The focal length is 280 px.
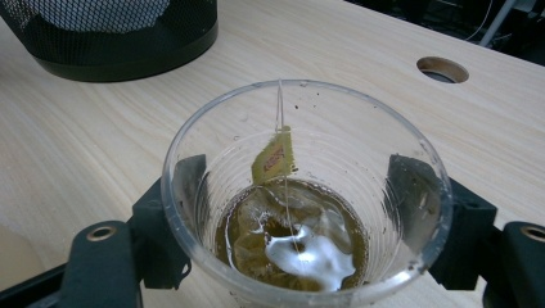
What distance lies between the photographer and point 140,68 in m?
0.246

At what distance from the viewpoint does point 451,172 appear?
7.56 inches

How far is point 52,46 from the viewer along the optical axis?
227 millimetres

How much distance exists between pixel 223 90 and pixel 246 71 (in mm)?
37

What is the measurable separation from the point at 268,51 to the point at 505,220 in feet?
0.793

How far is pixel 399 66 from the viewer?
28.3cm

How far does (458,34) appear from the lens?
171.2 centimetres

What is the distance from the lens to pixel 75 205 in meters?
0.165

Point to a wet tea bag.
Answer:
(270,222)

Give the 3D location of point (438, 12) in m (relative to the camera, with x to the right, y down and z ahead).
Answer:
(1.133, -0.966, 1.869)

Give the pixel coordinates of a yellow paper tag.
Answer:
(274,157)

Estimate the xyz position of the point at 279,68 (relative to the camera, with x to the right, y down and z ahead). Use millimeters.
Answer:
(8, -84, 271)

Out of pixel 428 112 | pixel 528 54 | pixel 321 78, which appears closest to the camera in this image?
pixel 428 112

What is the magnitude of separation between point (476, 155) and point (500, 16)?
5.923ft

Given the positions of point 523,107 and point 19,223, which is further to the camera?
point 523,107

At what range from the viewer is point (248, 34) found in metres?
0.316

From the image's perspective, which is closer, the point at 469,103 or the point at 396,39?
the point at 469,103

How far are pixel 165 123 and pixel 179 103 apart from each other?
26mm

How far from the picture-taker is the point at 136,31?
9.10 inches
